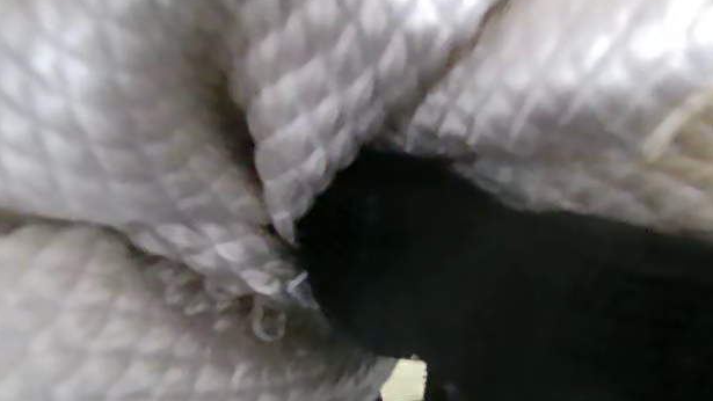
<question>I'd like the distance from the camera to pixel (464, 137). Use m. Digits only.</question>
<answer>0.076</answer>
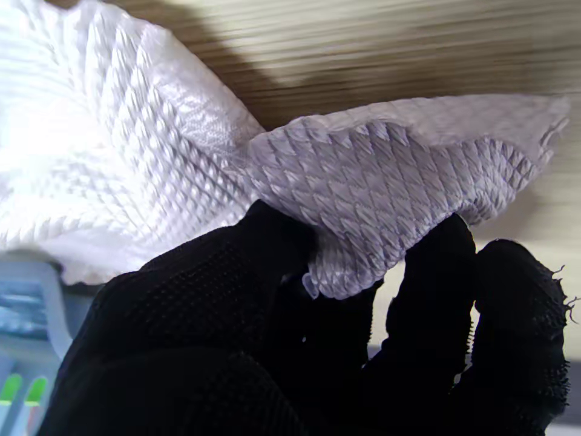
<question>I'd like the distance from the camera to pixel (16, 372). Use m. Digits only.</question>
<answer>0.222</answer>
